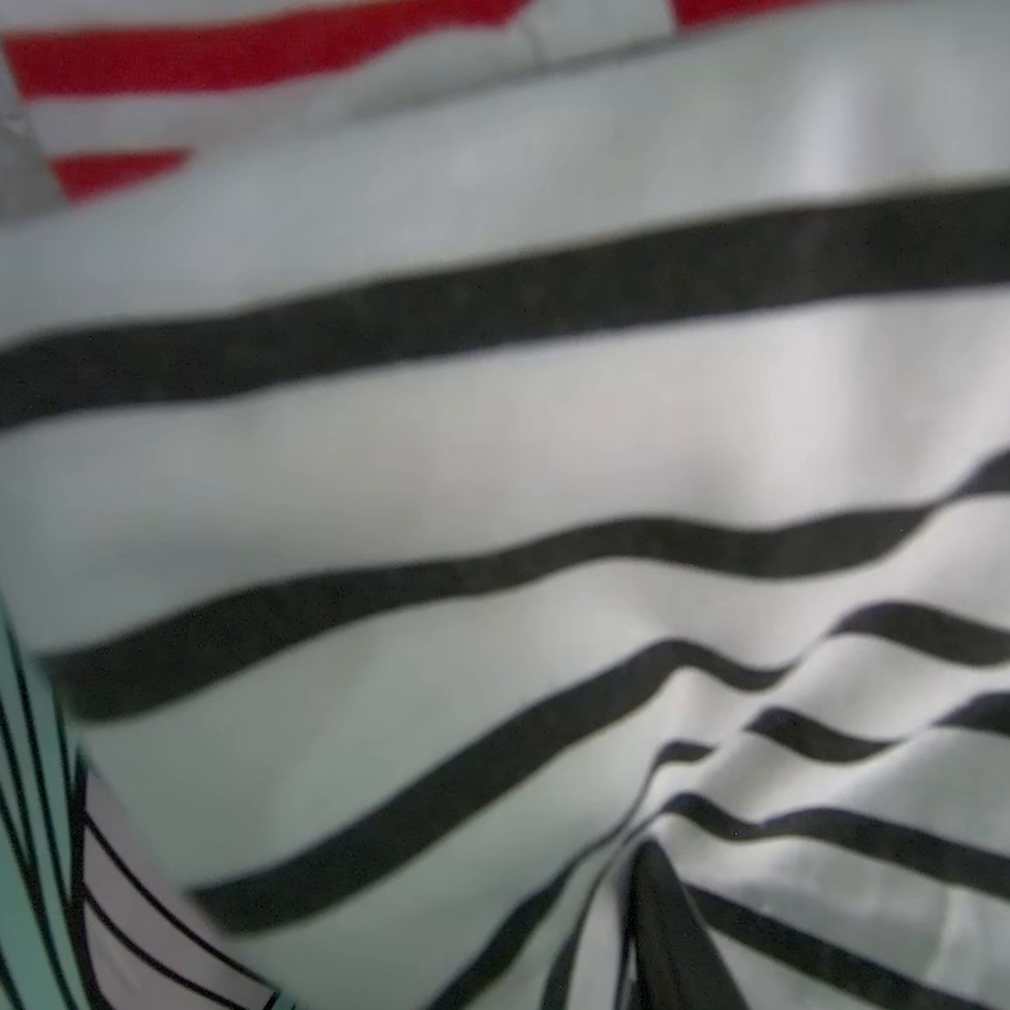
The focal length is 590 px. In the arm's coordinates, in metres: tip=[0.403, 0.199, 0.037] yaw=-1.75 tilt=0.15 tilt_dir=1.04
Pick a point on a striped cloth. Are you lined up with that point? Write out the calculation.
Striped cloth: pixel (731, 445)
Where the gripper would land: (545, 877)
Offset right in the image ~ 0.019 m
Offset up in the image ~ 0.069 m
Image right, in the arm's axes = (cos(yaw), sin(yaw)) = (cos(-1.75), sin(-1.75)) = (-0.178, -0.984)
Image up, in the arm's axes = (-sin(yaw), cos(yaw)) = (0.984, -0.178)
Move = offset right * image right + offset up * image up = 0.019 * (-0.178, -0.984) + 0.069 * (0.984, -0.178) = (0.065, -0.031) m
Goal = tip + move = (0.403, 0.199) + (0.065, -0.031) = (0.468, 0.168) m
Length of the move = sqrt(0.065**2 + (-0.031)**2) = 0.072 m
Lined up (within 0.02 m)? 0.072 >= 0.02, so no
